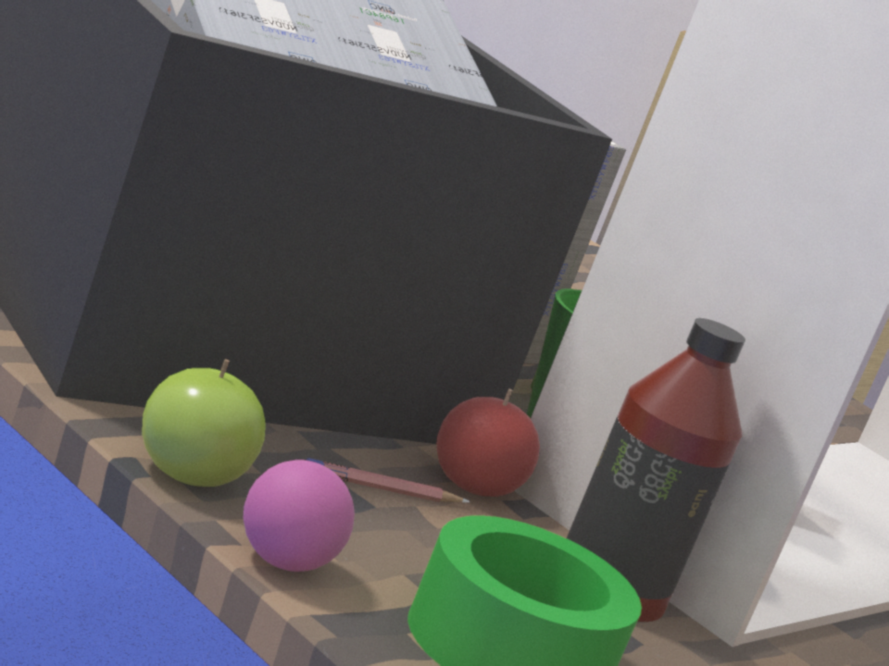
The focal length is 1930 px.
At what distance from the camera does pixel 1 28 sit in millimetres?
1258

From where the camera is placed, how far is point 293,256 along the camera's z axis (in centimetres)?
112.4

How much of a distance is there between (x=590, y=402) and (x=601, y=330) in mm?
44

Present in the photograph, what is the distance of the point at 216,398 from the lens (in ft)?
3.35

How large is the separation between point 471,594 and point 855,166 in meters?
0.32

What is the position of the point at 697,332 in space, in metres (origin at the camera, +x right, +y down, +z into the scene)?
(0.139, 0.000, 1.059)

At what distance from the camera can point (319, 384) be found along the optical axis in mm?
1173

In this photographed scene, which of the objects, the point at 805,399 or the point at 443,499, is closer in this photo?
the point at 805,399

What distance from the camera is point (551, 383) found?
46.75 inches

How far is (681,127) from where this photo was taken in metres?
1.12

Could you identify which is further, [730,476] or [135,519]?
[730,476]

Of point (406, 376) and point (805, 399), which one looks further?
point (406, 376)

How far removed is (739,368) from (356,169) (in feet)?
0.81

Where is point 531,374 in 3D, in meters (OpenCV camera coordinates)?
(0.064, 0.031, 1.436)

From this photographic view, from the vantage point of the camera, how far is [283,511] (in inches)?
37.92

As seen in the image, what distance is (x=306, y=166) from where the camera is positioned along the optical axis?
3.615 ft

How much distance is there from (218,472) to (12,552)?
5.603 ft

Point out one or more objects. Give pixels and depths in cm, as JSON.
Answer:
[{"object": "ball", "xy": [298, 515], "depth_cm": 96.3}, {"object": "pencil", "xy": [390, 483], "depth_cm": 113.2}]
